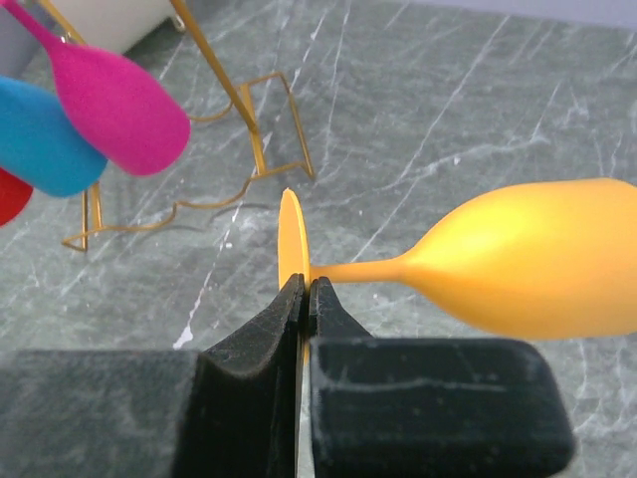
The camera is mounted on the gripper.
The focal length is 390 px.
1. What distance is there between the spot at (x=308, y=82) and the spot at (x=459, y=132) in mm?
234 mm.
2. So how much further back is the spot at (x=131, y=32) than the spot at (x=536, y=290), then in mm?
417 mm.
3. Say the depth of the spot at (x=301, y=132). Give it in mm.
553 mm.
4. depth from camera for the spot at (x=47, y=251)
Give it in mm.
560 mm.
5. Checking: how far is the spot at (x=308, y=82) from my camera right now in mm?
583 mm.
